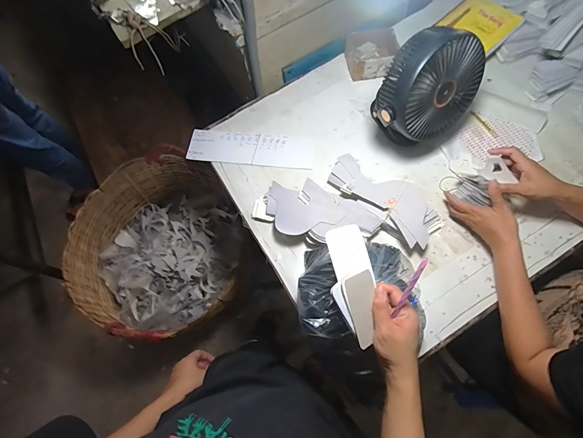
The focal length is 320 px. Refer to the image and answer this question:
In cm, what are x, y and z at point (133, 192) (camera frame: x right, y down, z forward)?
(-61.1, -10.1, 122.5)

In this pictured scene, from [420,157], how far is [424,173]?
44 mm

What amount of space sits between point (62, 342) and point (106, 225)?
0.753m

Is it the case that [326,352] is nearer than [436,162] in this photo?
Yes

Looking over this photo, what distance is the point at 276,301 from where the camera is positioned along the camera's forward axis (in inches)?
57.20

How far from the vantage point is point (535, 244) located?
0.626 meters

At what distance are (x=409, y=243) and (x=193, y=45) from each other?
1647 millimetres

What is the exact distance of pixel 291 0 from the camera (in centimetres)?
70.6

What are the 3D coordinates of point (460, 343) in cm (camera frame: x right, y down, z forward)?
(37.5, 27.6, 70.1)

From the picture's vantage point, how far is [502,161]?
60.3cm

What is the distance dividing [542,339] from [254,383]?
18.04 inches

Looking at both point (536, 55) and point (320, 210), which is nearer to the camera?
point (320, 210)

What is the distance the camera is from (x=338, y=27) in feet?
2.765

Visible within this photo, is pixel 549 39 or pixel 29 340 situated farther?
pixel 29 340

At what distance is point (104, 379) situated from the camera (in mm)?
1491

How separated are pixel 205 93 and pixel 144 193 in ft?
2.749

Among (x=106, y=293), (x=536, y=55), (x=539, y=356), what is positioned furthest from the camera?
(x=106, y=293)

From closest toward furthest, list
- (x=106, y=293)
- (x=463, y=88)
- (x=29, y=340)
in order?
(x=463, y=88) < (x=106, y=293) < (x=29, y=340)

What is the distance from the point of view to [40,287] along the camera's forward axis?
5.054 feet

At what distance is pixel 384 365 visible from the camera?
1.427ft

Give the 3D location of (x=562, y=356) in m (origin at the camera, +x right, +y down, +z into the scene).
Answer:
(0.397, 0.201, 0.464)

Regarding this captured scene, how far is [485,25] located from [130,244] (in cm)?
130.6

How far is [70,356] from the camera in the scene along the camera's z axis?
1512mm
